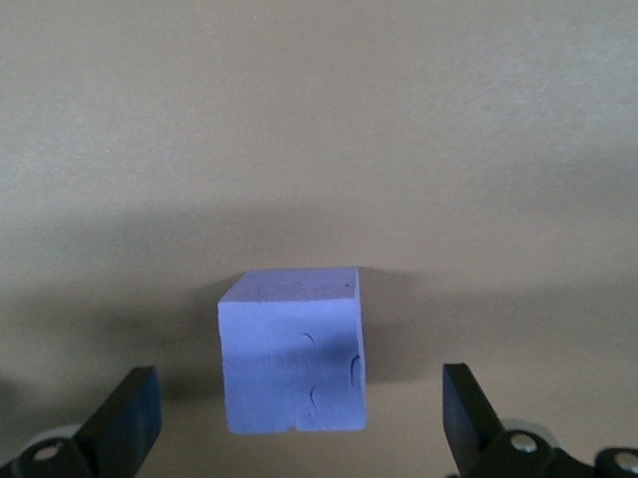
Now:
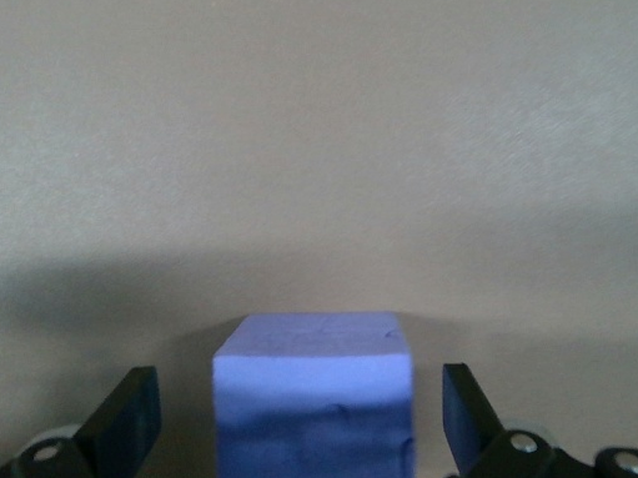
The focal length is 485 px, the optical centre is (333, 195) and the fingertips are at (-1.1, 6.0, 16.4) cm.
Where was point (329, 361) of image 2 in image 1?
[299, 304]
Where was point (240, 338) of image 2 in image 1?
[238, 289]
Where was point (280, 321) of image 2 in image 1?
[270, 276]
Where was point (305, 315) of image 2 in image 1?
[289, 270]
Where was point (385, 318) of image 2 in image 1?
[348, 272]
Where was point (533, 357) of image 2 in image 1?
[469, 301]
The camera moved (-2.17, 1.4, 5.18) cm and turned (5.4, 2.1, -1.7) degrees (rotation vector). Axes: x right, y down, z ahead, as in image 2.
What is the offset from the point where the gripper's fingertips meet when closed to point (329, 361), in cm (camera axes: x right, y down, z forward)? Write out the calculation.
In image 1: (299, 304)
Lens distortion: small
With the camera's turn undone = (299, 304) rotated by (-5.4, -2.1, 1.7) degrees = (276, 352)
Shift in x = 276 − 329 = -53 px
Pixels from centre = 276 − 333 = -57 px
Depth = (focal length × move right − pixels from centre × move ahead) ÷ shift = (485 × (-2.17) − (-57) × 5.18) ÷ (-53) = (-1052.45 − (-295.26)) ÷ (-53) = -757.19 ÷ (-53) = 14.3 cm
Right of the camera = (x − centre x) × depth ÷ focal length = (329 − 333) × 14.3 ÷ 485 = -0.1 cm
Down from the camera = (y − centre y) × depth ÷ focal length = (361 − 195) × 14.3 ÷ 485 = 4.9 cm
From the fingertips = (right, down, depth) − fingertips = (-0.1, 4.9, 14.3) − (-1.1, 6.0, 16.4) = (1.0, -1.1, -2.1) cm
If I closed now, would that point be between the fingertips? maybe
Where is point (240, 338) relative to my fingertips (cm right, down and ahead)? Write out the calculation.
In image 1: (238, 289)
Lens distortion: small
With the camera's turn undone = (238, 289) rotated by (-5.4, -2.1, 1.7) degrees = (213, 335)
Shift in x = 213 − 240 = -27 px
Pixels from centre = 213 − 333 = -120 px
Depth = (focal length × move right − pixels from centre × move ahead) ÷ shift = (485 × (-2.17) − (-120) × 5.18) ÷ (-27) = (-1052.45 − (-621.6)) ÷ (-27) = -430.85 ÷ (-27) = 16.0 cm
Right of the camera = (x − centre x) × depth ÷ focal length = (240 − 333) × 16.0 ÷ 485 = -3.1 cm
Down from the camera = (y − centre y) × depth ÷ focal length = (338 − 195) × 16.0 ÷ 485 = 4.7 cm
From the fingertips = (right, down, depth) − fingertips = (-3.1, 4.7, 16.0) − (-1.1, 6.0, 16.4) = (-2.0, -1.3, -0.4) cm
If I closed now, would that point be between the fingertips? maybe
